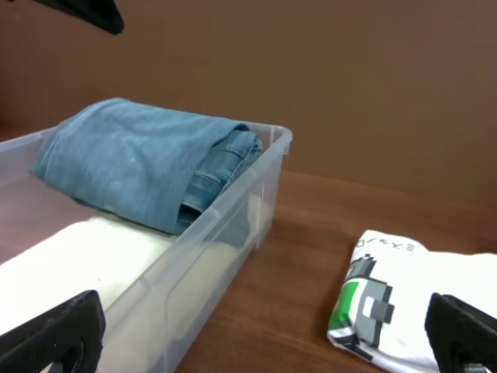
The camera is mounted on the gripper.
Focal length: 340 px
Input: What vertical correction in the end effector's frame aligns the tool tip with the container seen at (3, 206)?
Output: 10.0 cm down
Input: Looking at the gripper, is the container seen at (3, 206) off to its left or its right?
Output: left
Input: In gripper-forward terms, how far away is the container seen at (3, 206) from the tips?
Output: 24.5 cm
